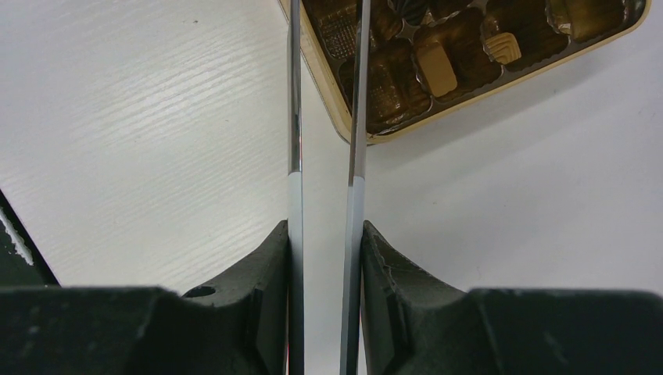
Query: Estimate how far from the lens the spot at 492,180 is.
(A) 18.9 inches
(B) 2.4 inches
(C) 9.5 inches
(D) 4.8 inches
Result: C
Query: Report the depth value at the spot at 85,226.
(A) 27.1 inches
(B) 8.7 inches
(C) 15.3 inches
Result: B
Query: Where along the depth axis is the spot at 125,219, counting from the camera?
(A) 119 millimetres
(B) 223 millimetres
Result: B
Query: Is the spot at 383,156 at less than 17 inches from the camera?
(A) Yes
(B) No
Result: A
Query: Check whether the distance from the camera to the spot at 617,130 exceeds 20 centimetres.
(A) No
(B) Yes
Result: B
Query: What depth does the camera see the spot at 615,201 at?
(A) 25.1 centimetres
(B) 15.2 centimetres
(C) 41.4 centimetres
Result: A
